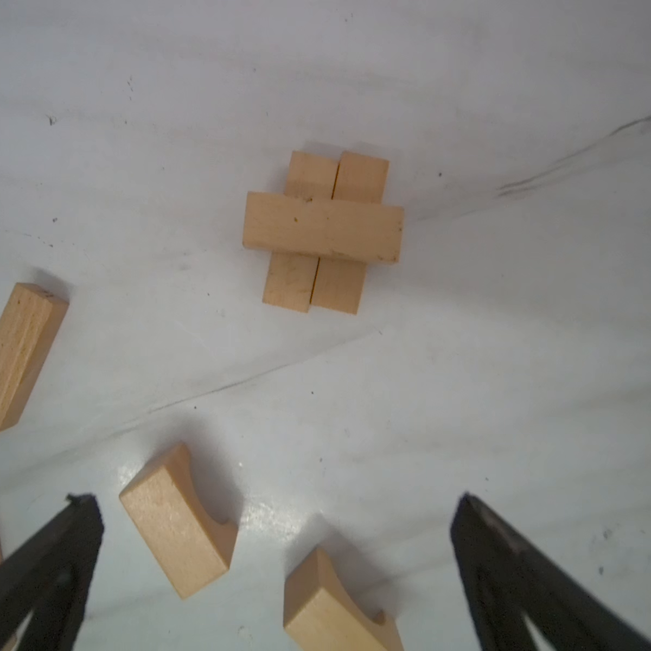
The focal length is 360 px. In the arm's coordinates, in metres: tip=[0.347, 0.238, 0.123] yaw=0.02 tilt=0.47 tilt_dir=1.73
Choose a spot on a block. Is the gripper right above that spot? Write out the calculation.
Block: at (35, 310)
Going straight down, the gripper lands at: (284, 404)
Gap right in the image ≈ -0.134 m
Gap up in the image ≈ 0.049 m
Image right, in the arm's axes = (cos(yaw), sin(yaw)) = (cos(0.02), sin(0.02)) = (1.000, 0.020)
Image up, in the arm's axes = (-sin(yaw), cos(yaw)) = (-0.020, 1.000)
Move = gap right × image right + gap up × image up = -0.134 × (1.000, 0.020) + 0.049 × (-0.020, 1.000) = (-0.135, 0.046) m
Goal = tip + move = (0.347, 0.238) + (-0.135, 0.046) = (0.212, 0.284) m
Distance to move = √((-0.135)² + 0.046²) = 0.143 m
Lined up (within 0.02 m)? 0.143 ≥ 0.02, so no
